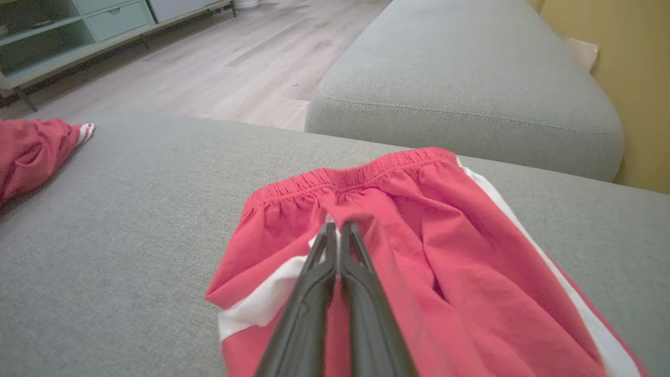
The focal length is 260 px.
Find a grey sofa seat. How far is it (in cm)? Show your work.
Location: (457, 77)
Opposite edges: (343, 54), (606, 97)
Size in the image = sqrt((606 - 343)**2 + (97 - 54)**2) = 266 px
Real size ~ 50.8 cm
Depth = focal length * real size / size in the image = 260 * 50.8 / 266 = 49.7 cm
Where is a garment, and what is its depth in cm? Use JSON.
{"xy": [496, 318], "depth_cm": 13.3}
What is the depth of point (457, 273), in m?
0.147
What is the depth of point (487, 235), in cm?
15.6
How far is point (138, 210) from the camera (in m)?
0.235
